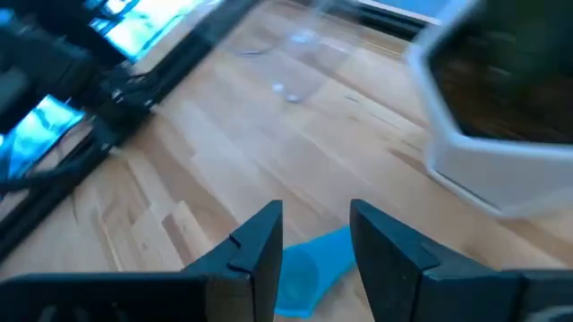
**Tell me if the point at (131,226) is beyond 30 centimetres from the camera. Reply YES or NO.**
YES.

**What depth would a depth sensor at the camera report for the point at (525,205) (centimetres)? Round it.**
In camera coordinates, the point at (525,205) has a depth of 21 centimetres.

**How far does the camera sit from the point at (32,254) (centimetres)? Round it.**
The camera is separated from the point at (32,254) by 50 centimetres.

**Which is further off, the point at (460,194) or the point at (358,161)?**
Between the point at (460,194) and the point at (358,161), the one lying at greater depth is the point at (358,161).

**For this image, is the point at (90,61) less than 30 centimetres away from the camera? Reply YES or NO.**
NO.

**Based on this photo, what's the distance between the point at (460,194) and the point at (32,254) (centimetres)? Round it.**
As the crow flies, the point at (460,194) to the point at (32,254) is 66 centimetres.

